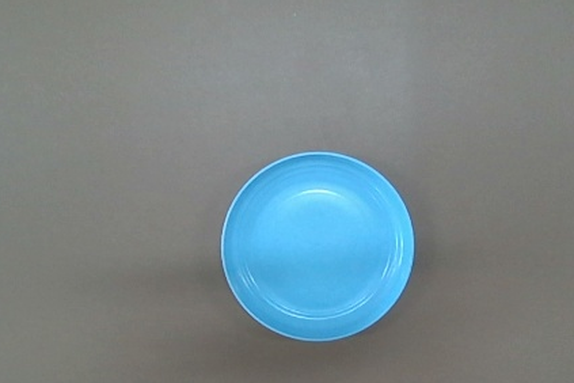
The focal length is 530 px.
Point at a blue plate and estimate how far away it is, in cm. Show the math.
Location: (316, 247)
Endpoints: (220, 247), (414, 247)
Size in the image = 414 - 220 = 194 px
True size: about 19.8 cm
Depth = focal length * true size / size in the image = 530 * 19.8 / 194 = 54.1 cm
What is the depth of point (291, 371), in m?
0.588
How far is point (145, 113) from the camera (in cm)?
53.3
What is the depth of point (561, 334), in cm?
58.1
